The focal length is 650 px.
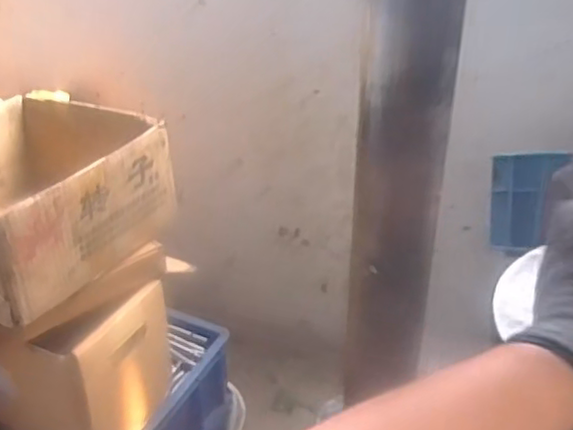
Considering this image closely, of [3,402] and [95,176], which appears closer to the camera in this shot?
[95,176]

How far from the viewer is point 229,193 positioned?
128.9 cm

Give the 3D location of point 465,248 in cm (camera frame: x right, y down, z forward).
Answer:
(28.2, 5.8, 114.0)

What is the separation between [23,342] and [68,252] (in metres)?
0.115

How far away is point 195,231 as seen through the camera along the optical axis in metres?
1.343

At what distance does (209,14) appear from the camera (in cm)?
116.6

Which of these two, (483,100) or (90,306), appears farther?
(483,100)

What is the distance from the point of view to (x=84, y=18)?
1.236 meters

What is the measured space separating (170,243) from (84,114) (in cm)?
55.0

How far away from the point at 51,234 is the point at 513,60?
2.261 feet

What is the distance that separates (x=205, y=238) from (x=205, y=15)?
0.439 metres

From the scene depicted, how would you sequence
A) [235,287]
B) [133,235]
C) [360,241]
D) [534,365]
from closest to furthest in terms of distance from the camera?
[534,365] → [360,241] → [133,235] → [235,287]

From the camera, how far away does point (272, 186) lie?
4.116 ft

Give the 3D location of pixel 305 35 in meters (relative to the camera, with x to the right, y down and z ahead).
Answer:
(0.023, -0.295, 1.119)

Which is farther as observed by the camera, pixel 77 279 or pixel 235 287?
pixel 235 287

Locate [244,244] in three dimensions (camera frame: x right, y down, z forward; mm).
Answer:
(-91, 60, 1325)

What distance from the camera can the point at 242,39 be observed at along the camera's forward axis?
1.168 meters

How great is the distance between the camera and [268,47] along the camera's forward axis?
1.154 m

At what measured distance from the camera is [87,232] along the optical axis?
689 millimetres

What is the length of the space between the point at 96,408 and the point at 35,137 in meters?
0.403

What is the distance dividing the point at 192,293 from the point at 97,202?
27.95 inches

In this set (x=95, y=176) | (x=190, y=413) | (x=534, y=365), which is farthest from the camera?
(x=190, y=413)

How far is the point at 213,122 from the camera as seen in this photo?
1.254 metres
